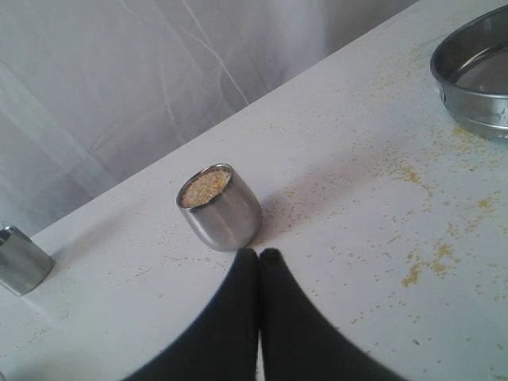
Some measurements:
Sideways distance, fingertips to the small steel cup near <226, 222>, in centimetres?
2.7cm to the left to line up with the small steel cup near <226, 222>.
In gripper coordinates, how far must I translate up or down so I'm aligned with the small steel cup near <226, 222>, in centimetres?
The TCP, moving up or down in the end effector's frame to center on the small steel cup near <226, 222>, needs to go 10.5cm down.
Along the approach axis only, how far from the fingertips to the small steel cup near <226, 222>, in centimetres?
Close to 23.5cm.
